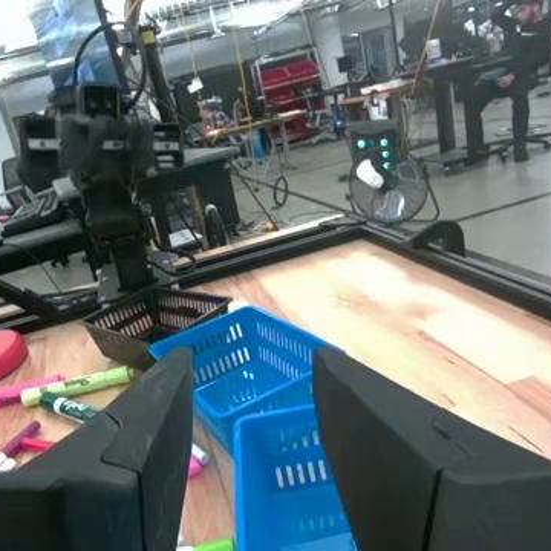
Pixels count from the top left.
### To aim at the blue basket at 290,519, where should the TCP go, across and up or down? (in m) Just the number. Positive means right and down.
(0.040, 0.189)

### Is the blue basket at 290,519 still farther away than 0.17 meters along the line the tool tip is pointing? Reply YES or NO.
NO

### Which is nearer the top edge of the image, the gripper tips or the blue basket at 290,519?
the gripper tips

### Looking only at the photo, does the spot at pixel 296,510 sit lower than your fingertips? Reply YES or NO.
YES

